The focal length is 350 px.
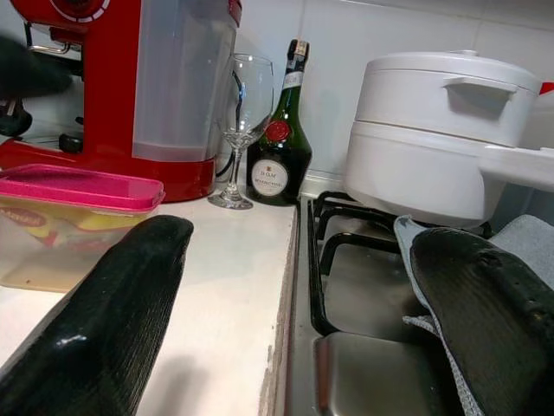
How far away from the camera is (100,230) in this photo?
21.3 centimetres

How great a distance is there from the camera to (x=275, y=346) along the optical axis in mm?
207

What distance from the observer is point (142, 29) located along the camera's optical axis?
392 millimetres

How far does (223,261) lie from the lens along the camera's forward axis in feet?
1.029

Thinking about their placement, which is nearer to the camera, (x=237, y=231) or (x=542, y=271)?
(x=542, y=271)

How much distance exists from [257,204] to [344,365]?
37.9cm

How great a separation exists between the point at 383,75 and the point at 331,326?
304 millimetres

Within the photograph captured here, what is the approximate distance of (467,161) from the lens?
361mm

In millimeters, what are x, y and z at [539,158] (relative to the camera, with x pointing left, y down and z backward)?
(-243, -41, -321)

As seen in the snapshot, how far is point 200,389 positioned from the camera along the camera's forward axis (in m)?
0.166

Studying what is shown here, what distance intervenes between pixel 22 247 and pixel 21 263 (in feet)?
0.041

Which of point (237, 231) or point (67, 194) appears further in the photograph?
point (237, 231)

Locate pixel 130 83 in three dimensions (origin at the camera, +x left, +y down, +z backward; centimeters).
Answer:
(17.0, -13.9, -40.7)

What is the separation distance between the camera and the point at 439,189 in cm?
37.2

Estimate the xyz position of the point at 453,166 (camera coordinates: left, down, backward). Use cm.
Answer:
(-18.5, -3.8, -36.4)

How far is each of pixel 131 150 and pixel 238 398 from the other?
34.4cm

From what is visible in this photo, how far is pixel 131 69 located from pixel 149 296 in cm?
40.0

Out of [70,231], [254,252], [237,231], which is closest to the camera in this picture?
[70,231]

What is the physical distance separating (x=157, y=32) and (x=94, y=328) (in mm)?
414

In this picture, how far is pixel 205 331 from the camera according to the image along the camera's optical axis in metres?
0.209

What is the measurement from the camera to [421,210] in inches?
15.03

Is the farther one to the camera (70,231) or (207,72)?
(207,72)

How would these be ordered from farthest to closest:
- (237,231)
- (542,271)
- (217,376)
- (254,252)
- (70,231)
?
1. (237,231)
2. (254,252)
3. (542,271)
4. (70,231)
5. (217,376)
